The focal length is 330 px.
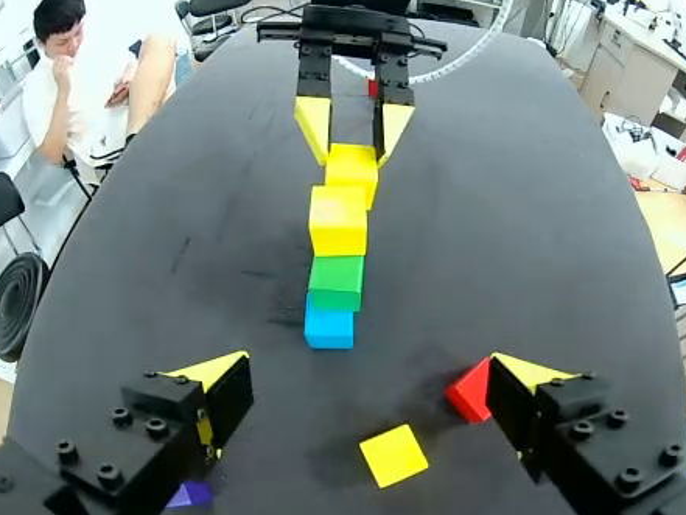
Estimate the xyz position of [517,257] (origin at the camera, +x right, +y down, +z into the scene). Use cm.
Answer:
(15.1, 0.1, 25.7)

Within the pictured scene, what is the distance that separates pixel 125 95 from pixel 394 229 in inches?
45.85

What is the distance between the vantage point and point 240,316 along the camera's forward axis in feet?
0.80

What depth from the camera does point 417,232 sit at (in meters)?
0.28

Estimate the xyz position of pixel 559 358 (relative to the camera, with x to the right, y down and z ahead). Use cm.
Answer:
(16.7, 8.3, 20.7)

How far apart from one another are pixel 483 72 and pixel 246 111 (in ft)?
1.21

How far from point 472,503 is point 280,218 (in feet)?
0.91

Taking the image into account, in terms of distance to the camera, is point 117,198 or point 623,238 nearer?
point 623,238

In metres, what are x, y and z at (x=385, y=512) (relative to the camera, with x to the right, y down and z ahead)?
(0.023, 0.168, 0.165)

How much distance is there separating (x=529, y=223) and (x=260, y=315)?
10.01 inches

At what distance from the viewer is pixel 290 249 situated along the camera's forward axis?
0.27 metres

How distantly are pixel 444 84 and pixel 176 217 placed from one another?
0.39 meters

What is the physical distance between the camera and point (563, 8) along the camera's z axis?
1.43 m

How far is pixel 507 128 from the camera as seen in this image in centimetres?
35.0

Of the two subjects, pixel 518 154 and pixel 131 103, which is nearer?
pixel 518 154

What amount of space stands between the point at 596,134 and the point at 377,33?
0.39 metres

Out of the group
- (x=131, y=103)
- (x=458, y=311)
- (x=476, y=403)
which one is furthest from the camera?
(x=131, y=103)

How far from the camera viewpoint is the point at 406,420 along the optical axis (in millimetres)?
199

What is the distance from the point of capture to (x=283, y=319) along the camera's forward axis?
0.24 m

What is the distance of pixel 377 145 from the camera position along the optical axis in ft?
0.64

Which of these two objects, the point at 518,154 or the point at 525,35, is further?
the point at 525,35

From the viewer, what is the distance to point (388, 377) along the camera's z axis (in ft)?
0.71

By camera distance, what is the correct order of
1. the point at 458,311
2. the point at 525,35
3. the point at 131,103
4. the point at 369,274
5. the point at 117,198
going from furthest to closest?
the point at 525,35 → the point at 131,103 → the point at 117,198 → the point at 369,274 → the point at 458,311
